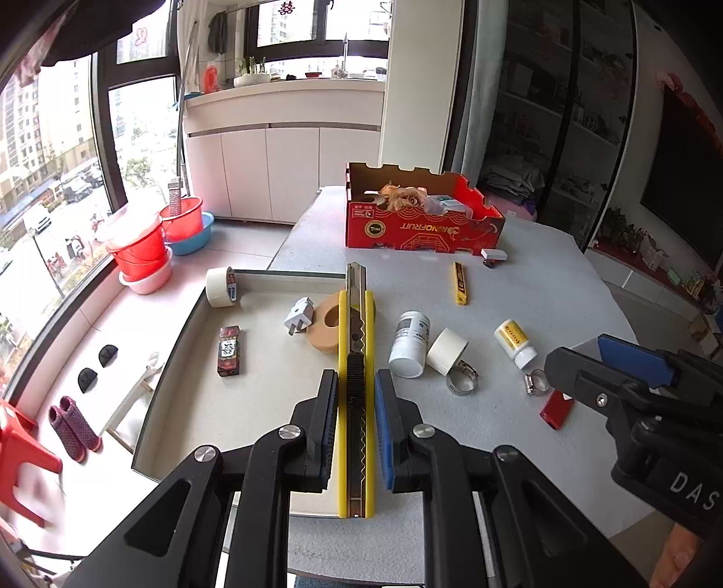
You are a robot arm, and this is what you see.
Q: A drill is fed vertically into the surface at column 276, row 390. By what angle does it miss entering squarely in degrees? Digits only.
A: 2
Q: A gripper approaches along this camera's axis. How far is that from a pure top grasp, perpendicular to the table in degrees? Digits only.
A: 48
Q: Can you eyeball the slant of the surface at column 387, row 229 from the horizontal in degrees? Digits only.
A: 88
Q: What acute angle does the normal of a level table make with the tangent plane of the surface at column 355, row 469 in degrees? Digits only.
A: 60
